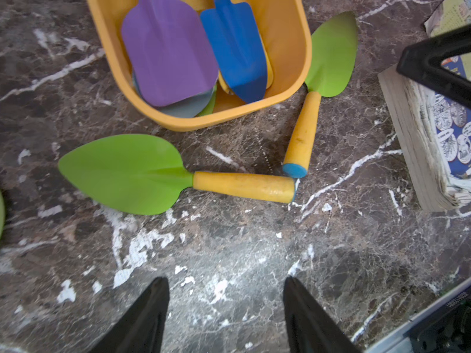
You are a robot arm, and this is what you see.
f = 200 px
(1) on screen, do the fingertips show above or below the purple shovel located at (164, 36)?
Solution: below
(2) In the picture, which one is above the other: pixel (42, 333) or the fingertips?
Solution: the fingertips
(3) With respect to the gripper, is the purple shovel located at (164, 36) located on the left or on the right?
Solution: left
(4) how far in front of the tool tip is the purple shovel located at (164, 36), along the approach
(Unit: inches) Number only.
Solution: 5.9
